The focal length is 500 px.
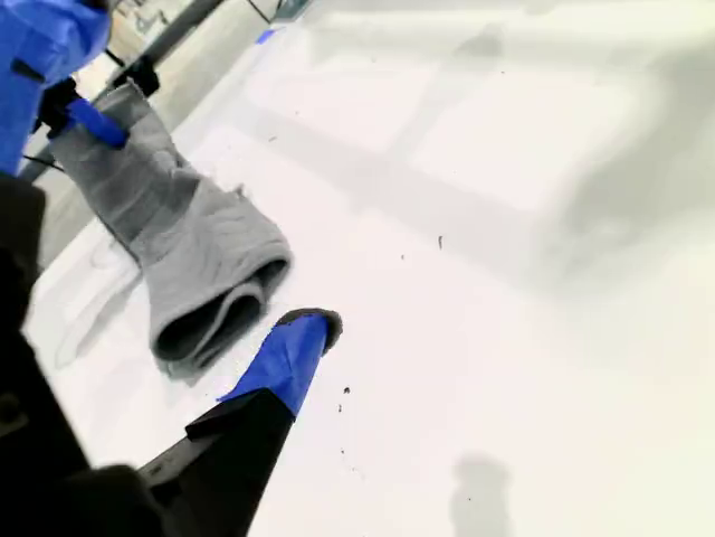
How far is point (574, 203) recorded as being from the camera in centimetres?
21.7

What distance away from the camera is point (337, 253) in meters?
0.296

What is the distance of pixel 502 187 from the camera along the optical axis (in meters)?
0.246

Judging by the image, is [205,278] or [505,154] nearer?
[505,154]

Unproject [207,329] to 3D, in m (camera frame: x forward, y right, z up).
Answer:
(0.310, -0.095, -0.038)

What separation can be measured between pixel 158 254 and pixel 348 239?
0.213m

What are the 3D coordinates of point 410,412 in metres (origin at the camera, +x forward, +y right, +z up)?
(0.209, 0.020, -0.060)

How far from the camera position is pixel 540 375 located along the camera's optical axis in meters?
0.185

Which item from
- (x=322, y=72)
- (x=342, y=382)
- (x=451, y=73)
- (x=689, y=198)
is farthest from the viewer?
(x=322, y=72)

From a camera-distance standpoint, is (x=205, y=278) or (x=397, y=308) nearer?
(x=397, y=308)

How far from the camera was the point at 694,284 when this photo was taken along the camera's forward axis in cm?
17.0

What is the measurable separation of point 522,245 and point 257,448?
0.163 metres

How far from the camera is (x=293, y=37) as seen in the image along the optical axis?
0.547m

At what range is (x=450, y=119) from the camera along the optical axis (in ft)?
0.987

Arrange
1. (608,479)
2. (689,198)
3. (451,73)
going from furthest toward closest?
(451,73)
(689,198)
(608,479)

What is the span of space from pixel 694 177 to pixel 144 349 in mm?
346

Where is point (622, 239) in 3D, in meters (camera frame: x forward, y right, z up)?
(0.194, 0.100, 0.011)

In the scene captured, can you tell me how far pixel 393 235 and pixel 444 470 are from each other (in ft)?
0.421

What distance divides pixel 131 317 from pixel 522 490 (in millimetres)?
341

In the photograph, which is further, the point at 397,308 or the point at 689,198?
the point at 397,308

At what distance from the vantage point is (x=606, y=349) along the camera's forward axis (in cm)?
17.6

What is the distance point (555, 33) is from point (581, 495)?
0.797 ft

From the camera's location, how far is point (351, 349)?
0.815ft
